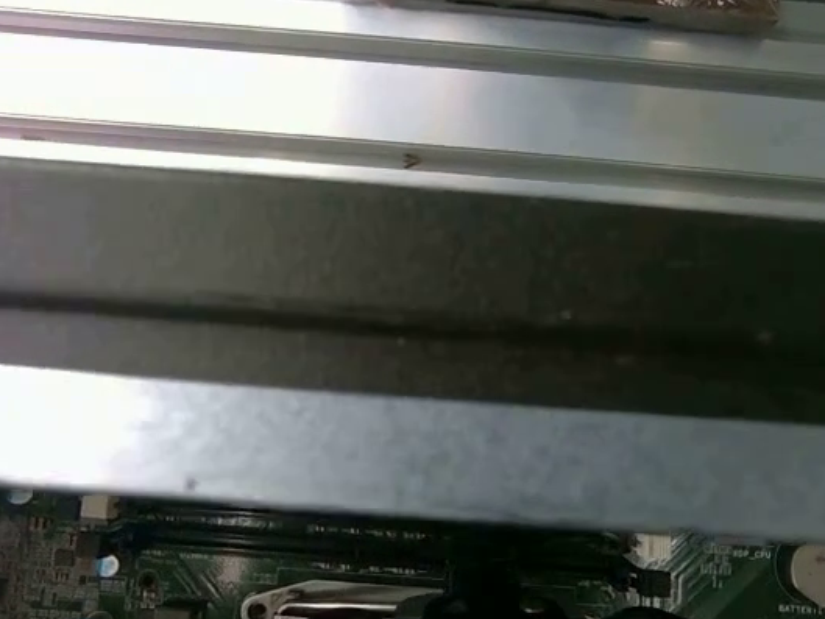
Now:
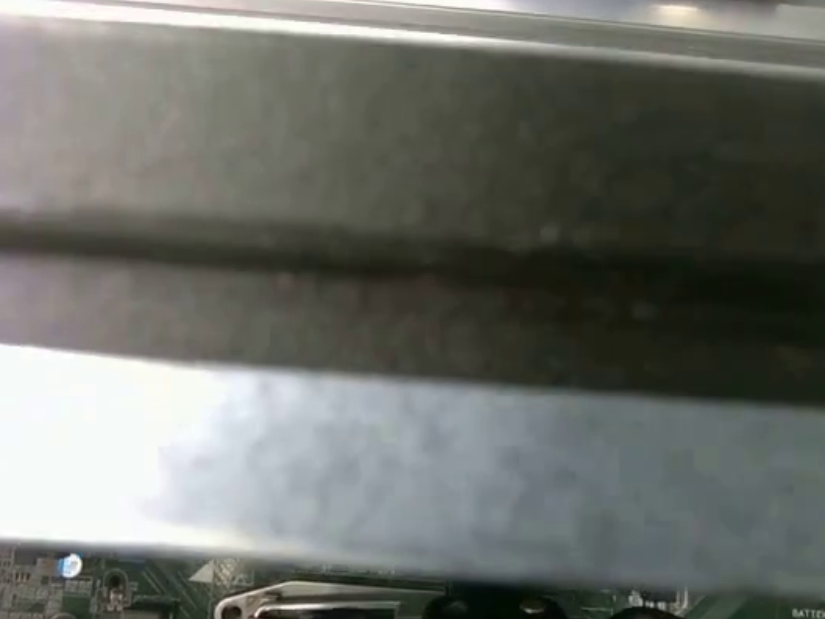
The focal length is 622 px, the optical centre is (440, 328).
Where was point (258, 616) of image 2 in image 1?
[281, 613]
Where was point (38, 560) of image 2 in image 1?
[76, 560]
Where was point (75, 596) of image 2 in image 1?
[110, 595]
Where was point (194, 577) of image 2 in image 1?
[222, 576]
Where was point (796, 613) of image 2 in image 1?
[782, 608]
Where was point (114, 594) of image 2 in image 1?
[147, 593]
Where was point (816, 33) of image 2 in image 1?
[798, 66]
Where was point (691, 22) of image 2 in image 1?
[681, 56]
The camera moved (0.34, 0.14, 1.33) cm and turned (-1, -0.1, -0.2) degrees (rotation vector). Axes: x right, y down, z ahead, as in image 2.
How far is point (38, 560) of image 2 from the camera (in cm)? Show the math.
In image 1: (76, 560)
Lens distortion: small
With the camera's turn undone = (76, 560) rotated by (1, 0.1, 0.2) degrees = (79, 546)
Parallax in x = 79 − 38 = 41 px
Pixels from centre = 79 − 440 = -361 px
Depth = (focal length × move right − pixels from centre × move ahead) / parallax = (622 × 0.34 − (-361) × 1.33) / 41 = (211.48 − (-480.13)) / 41 = 691.61 / 41 = 16.9 cm
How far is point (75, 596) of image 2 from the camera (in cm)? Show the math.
In image 1: (110, 595)
Lens distortion: small
With the camera's turn undone = (110, 595) rotated by (1, 0.1, 0.2) degrees = (113, 581)
Parallax in x = 113 − 75 = 38 px
Pixels from centre = 113 − 440 = -327 px
Depth = (focal length × move right − pixels from centre × move ahead) / parallax = (622 × 0.34 − (-327) × 1.33) / 38 = (211.48 − (-434.91)) / 38 = 646.39 / 38 = 17.0 cm
